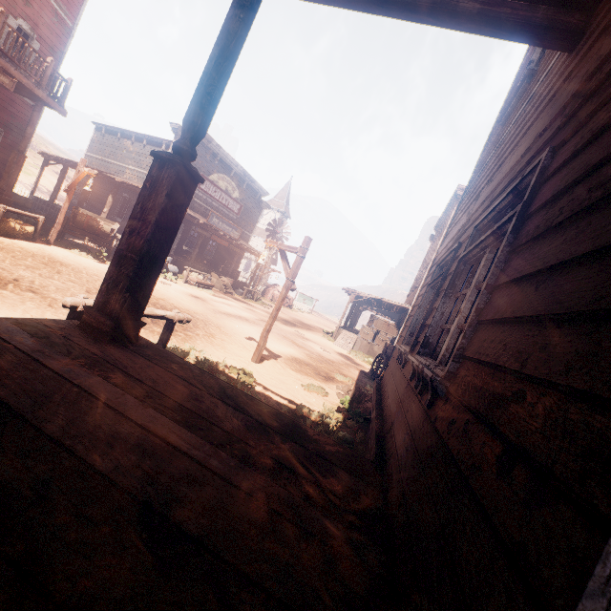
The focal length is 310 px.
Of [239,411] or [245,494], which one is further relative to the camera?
[239,411]

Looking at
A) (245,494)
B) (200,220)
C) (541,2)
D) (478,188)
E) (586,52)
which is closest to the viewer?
(245,494)

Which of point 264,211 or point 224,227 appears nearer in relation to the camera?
point 224,227

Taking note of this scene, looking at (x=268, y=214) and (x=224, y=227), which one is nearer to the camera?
(x=224, y=227)

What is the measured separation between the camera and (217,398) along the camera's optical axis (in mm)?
2412

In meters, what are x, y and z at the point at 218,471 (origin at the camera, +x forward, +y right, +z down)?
(1.57, -0.45, 0.85)

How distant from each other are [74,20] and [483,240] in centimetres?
2074

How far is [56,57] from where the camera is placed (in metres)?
13.8

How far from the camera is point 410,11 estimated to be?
104 inches

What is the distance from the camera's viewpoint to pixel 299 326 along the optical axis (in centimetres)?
2106

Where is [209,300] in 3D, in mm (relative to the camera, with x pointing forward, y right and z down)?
(14812, -4652, -255)

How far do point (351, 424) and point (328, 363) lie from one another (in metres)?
5.87

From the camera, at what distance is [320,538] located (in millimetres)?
1413

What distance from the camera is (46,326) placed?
7.72 ft

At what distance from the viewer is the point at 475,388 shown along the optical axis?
1.38m

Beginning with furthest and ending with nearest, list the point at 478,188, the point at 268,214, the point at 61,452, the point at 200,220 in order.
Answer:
the point at 268,214
the point at 200,220
the point at 478,188
the point at 61,452

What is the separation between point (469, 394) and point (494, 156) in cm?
420

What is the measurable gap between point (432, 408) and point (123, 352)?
7.78 feet

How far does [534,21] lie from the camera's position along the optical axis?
235 cm

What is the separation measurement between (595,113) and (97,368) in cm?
313

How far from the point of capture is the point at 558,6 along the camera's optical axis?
2.34 metres

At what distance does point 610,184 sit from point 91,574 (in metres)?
2.05

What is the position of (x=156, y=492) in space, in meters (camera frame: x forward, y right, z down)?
(1.29, -0.63, 0.79)
